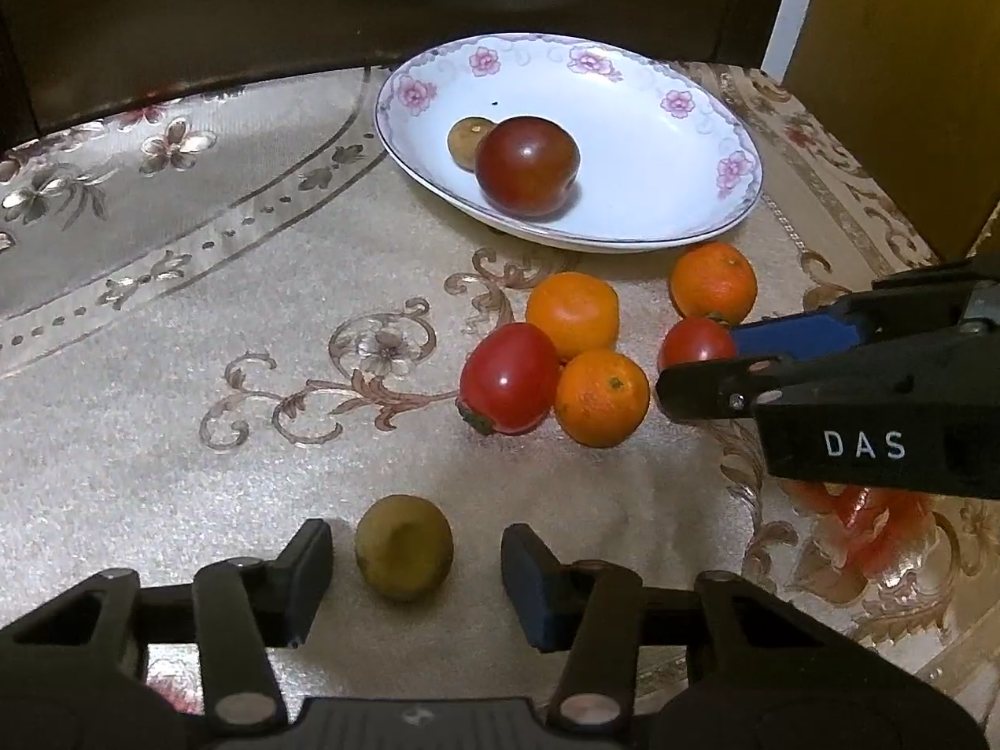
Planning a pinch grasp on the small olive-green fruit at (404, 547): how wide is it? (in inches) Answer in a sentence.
It measures about 1.0 inches.
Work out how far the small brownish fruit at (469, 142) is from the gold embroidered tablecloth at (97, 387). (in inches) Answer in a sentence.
My estimate is 7.2 inches.
